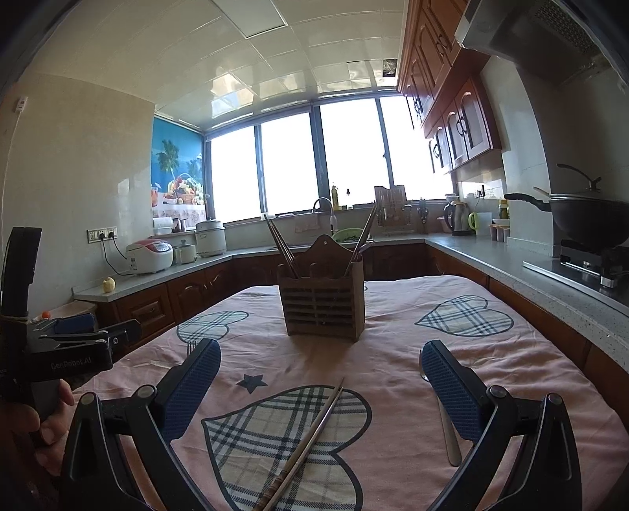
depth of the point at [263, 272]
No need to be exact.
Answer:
1.9 m.
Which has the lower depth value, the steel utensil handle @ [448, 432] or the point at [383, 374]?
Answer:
The steel utensil handle @ [448, 432].
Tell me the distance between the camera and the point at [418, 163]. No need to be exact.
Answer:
2.4 m.
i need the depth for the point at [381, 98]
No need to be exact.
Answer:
2.3 m.
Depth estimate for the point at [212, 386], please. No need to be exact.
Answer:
0.3 m.
